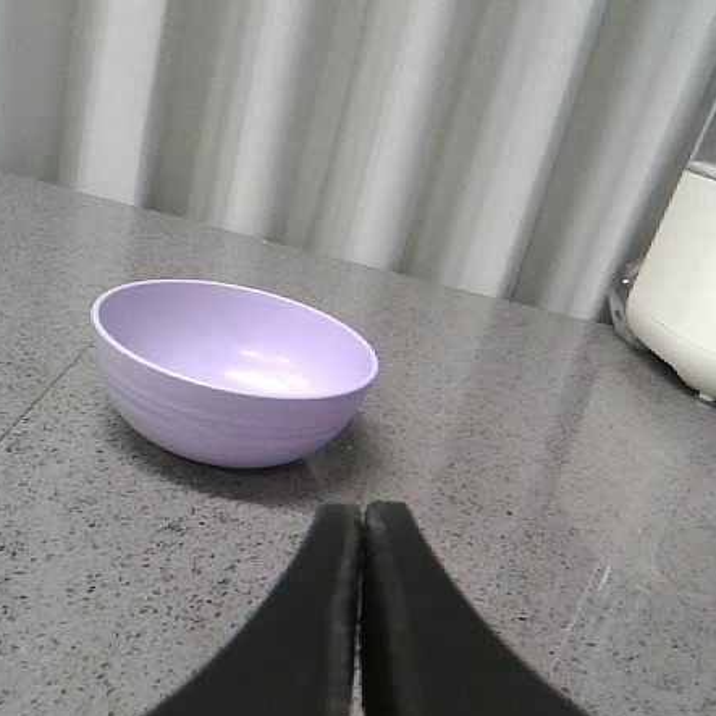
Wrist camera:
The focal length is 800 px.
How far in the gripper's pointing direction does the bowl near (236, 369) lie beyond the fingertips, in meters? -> In the gripper's forward direction, the gap from the tips to the bowl near (236, 369) measures 0.309 m.
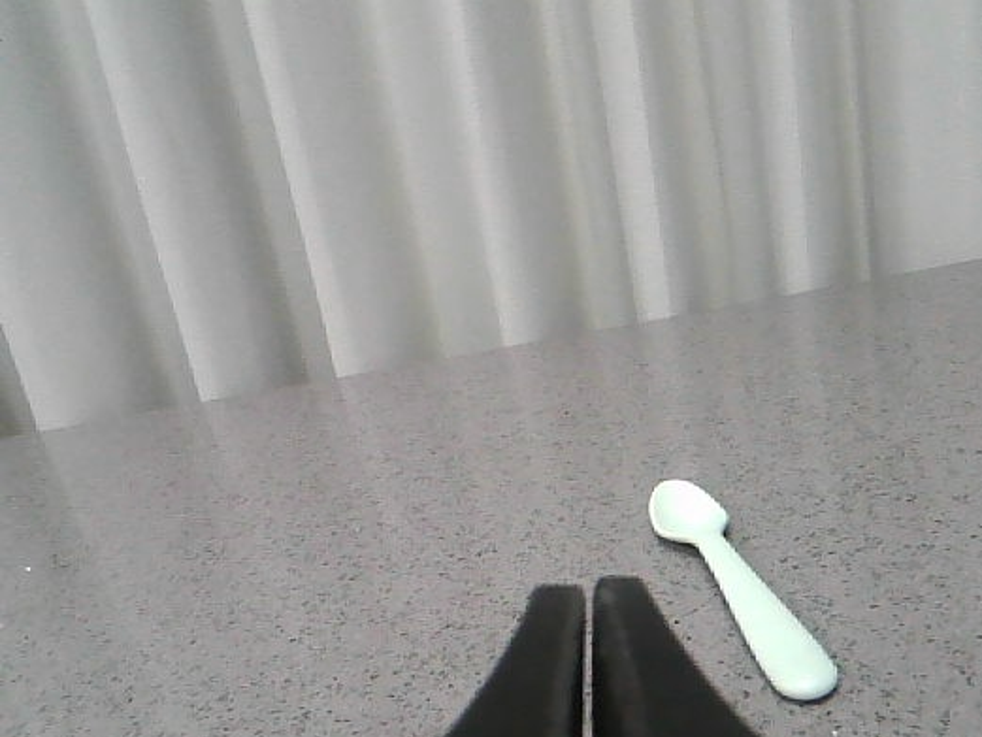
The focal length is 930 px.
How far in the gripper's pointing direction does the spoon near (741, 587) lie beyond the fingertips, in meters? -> In the gripper's forward direction, the gap from the tips to the spoon near (741, 587) measures 0.210 m.
